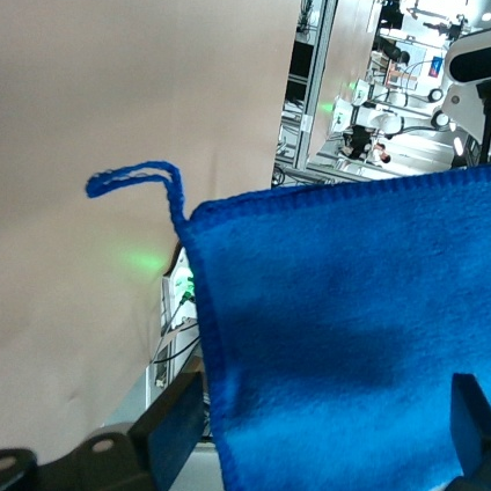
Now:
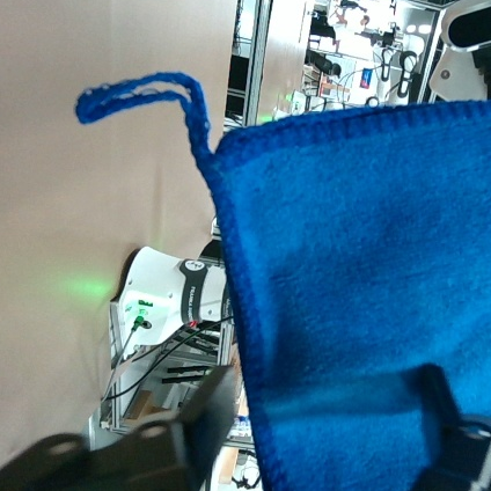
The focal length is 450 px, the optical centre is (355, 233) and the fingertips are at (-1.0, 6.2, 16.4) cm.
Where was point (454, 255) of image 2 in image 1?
[386, 302]
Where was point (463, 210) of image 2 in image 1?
[392, 265]
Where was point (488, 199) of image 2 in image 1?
[412, 256]
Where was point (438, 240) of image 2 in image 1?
[372, 290]
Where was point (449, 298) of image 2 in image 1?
[385, 339]
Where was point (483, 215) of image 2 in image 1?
[409, 269]
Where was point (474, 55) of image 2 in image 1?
[478, 87]
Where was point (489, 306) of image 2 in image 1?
[423, 348]
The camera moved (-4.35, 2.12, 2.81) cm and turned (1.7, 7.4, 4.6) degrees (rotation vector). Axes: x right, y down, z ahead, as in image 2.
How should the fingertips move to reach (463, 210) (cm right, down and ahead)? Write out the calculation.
Same point in image 1: (392, 265)
Lens distortion: small
Corrected for the turn = (392, 265) rotated by (-1.7, -7.4, -4.6) degrees = (337, 278)
Disparity in x = 337 - 463 = -126 px
Pixels from centre = 337 - 355 = -18 px
Depth = (focal length · move right - pixels from centre · move ahead) / disparity = (450 · (-4.35) - (-18) · 2.81) / (-126) = (-1957.5 - (-50.58)) / (-126) = -1906.92 / (-126) = 15.1 cm
Right of the camera = (x - centre x) · depth / focal length = (463 - 355) · 15.1 / 450 = 3.6 cm
Down from the camera = (y - centre y) · depth / focal length = (210 - 233) · 15.1 / 450 = -0.8 cm
From the fingertips = (right, down, depth) - fingertips = (3.6, -0.8, 15.1) - (-1.0, 6.2, 16.4) = (4.6, -7.0, -1.3) cm
Between the fingers? no
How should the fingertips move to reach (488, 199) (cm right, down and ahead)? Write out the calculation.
Same point in image 1: (412, 256)
Lens distortion: small
Corrected for the turn = (412, 256) rotated by (-1.7, -7.4, -4.6) degrees = (356, 267)
Disparity in x = 356 - 488 = -132 px
Pixels from centre = 356 - 355 = 1 px
Depth = (focal length · move right - pixels from centre · move ahead) / disparity = (450 · (-4.35) - 1 · 2.81) / (-132) = (-1957.5 - 2.81) / (-132) = -1960.31 / (-132) = 14.9 cm
Right of the camera = (x - centre x) · depth / focal length = (488 - 355) · 14.9 / 450 = 4.4 cm
Down from the camera = (y - centre y) · depth / focal length = (199 - 233) · 14.9 / 450 = -1.1 cm
From the fingertips = (right, down, depth) - fingertips = (4.4, -1.1, 14.9) - (-1.0, 6.2, 16.4) = (5.4, -7.3, -1.5) cm
Between the fingers? no
